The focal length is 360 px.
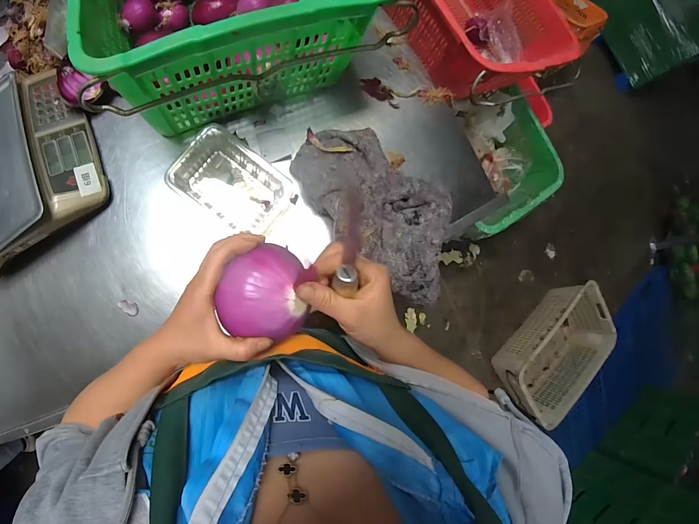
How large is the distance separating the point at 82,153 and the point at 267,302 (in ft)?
1.671

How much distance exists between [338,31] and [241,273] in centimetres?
35.7

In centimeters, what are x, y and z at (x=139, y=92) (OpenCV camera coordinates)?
(-26.1, -21.3, 35.5)

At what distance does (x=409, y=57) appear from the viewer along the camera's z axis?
0.652 meters

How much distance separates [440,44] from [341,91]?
1.024 feet

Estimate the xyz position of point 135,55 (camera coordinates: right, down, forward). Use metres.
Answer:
(-0.212, -0.208, 0.267)

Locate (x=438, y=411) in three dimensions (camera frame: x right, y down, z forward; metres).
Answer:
(0.075, 0.123, 0.270)

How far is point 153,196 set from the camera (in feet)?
1.776

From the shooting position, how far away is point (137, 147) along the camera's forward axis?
54.0 centimetres

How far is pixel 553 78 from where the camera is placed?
1.509 metres

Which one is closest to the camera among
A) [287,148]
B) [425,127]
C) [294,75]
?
[294,75]

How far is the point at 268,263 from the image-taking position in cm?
28.9

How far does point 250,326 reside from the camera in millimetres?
281

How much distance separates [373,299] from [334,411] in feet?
0.334

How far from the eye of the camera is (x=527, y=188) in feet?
3.526

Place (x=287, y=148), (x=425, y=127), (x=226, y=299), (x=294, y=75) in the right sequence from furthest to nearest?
1. (x=425, y=127)
2. (x=287, y=148)
3. (x=294, y=75)
4. (x=226, y=299)

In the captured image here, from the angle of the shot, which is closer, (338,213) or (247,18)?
(247,18)

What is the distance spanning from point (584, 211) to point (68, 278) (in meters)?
2.584

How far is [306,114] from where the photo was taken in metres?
0.612

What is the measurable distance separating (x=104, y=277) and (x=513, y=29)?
1.239 meters

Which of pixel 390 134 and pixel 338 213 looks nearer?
pixel 338 213

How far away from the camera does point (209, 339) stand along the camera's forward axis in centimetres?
27.8
